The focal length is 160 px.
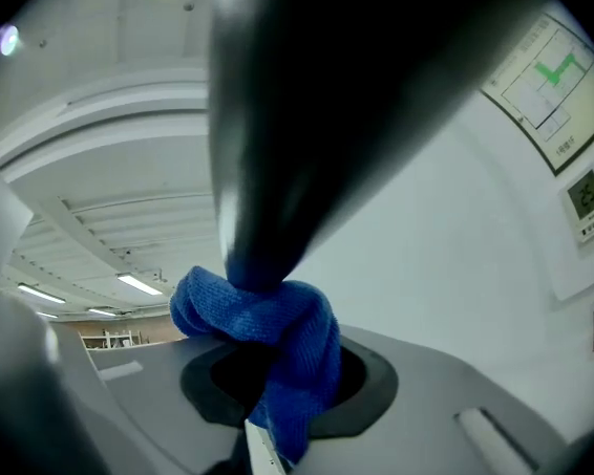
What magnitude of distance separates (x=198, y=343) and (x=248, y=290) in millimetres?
39

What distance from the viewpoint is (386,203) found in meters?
0.389

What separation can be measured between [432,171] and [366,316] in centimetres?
46.9

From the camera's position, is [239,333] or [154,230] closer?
[239,333]

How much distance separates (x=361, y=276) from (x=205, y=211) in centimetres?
162.0

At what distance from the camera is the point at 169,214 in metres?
1.346

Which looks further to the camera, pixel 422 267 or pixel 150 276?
pixel 150 276

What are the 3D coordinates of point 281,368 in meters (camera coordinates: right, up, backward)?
(-0.008, -0.065, -0.065)

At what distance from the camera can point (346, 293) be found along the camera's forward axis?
56.5 centimetres

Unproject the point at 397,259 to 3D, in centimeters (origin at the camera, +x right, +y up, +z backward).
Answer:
(26.7, -5.7, -38.0)

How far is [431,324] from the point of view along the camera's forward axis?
0.291 m

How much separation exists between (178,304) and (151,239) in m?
2.201

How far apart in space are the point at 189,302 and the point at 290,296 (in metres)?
0.057

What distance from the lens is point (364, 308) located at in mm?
491

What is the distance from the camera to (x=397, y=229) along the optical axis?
372 millimetres

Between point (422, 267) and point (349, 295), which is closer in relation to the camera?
point (422, 267)

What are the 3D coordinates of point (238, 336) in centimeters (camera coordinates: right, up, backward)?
(-2.7, -4.5, -6.3)

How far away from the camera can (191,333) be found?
7.7 cm

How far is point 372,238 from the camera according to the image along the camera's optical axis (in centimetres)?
44.7

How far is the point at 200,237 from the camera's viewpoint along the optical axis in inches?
74.55

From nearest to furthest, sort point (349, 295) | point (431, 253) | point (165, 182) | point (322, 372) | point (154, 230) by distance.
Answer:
point (322, 372)
point (431, 253)
point (349, 295)
point (165, 182)
point (154, 230)

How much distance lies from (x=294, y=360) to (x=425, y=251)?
390 mm

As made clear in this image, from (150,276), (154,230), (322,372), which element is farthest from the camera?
(150,276)
